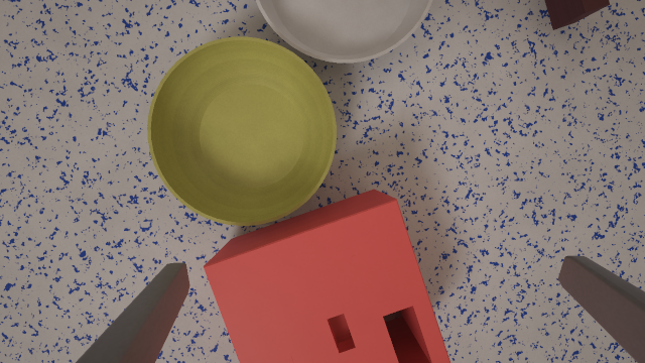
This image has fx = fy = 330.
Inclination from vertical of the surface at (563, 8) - 0°
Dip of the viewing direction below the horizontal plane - 86°
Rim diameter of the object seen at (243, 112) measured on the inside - 8 cm
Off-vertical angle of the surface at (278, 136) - 90°
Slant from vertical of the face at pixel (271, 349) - 90°
